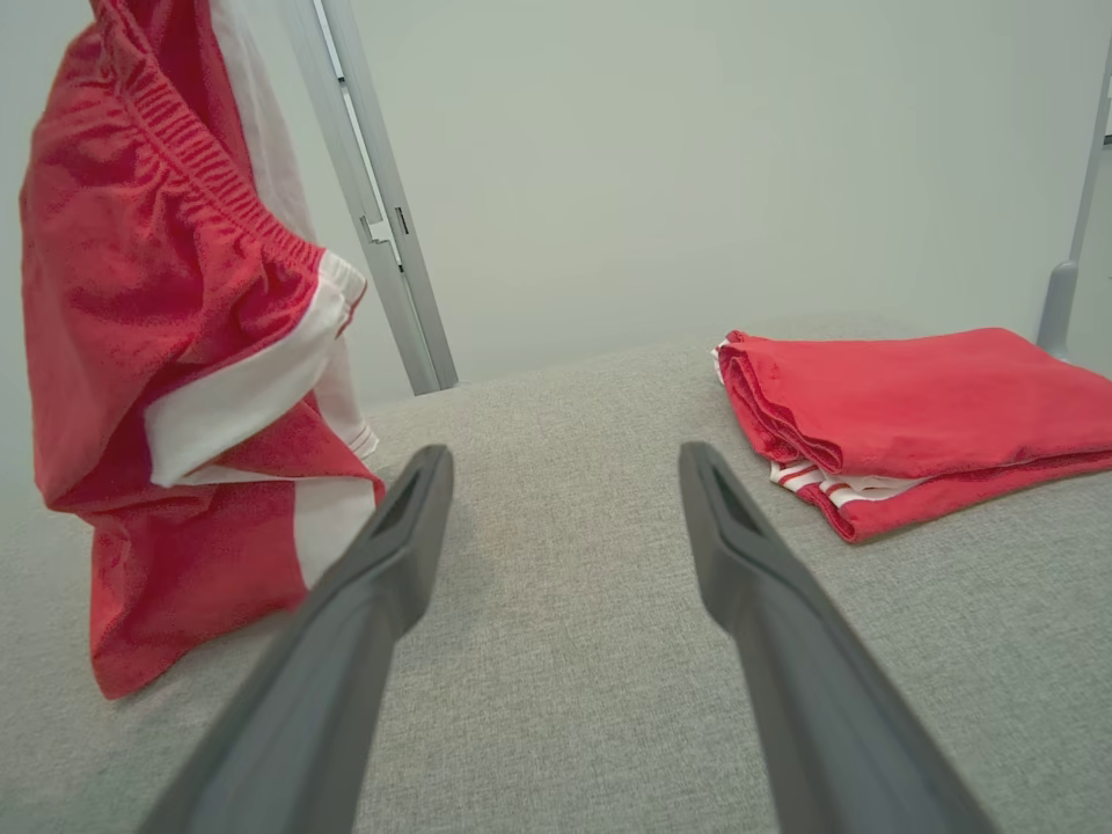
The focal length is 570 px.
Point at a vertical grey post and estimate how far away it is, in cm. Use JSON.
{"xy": [337, 73], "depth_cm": 67.8}
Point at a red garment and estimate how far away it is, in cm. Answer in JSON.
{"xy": [913, 426], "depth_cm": 29.9}
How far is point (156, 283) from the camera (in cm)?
19.4
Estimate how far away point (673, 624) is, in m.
0.25
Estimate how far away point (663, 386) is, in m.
0.44
